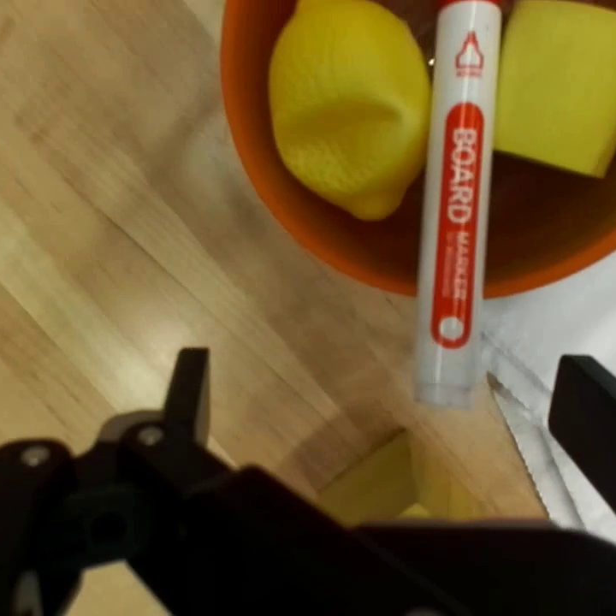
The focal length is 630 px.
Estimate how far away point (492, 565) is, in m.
0.087
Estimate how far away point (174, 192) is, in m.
0.239
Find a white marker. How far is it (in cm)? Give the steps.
Position in the image: (457, 201)
Opposite edges: (422, 201), (487, 204)
Size in the image = sqrt((487 - 422)**2 + (204 - 201)**2) = 65 px
True size ~ 1.6 cm
Distance = focal length * true size / size in the image = 630 * 1.6 / 65 = 15.5 cm
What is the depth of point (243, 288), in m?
0.246
